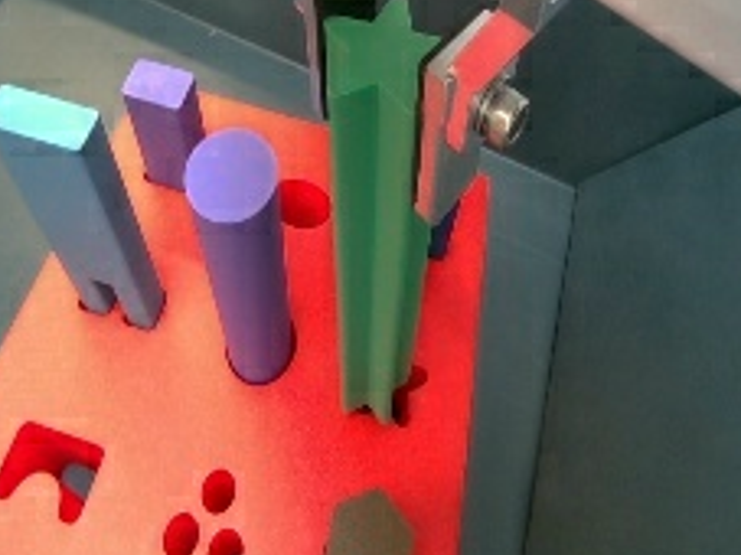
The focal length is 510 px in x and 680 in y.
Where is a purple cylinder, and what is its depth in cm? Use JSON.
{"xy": [233, 177], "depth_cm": 17.7}
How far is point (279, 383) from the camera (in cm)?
25.2
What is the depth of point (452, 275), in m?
0.29
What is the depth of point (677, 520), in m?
0.23
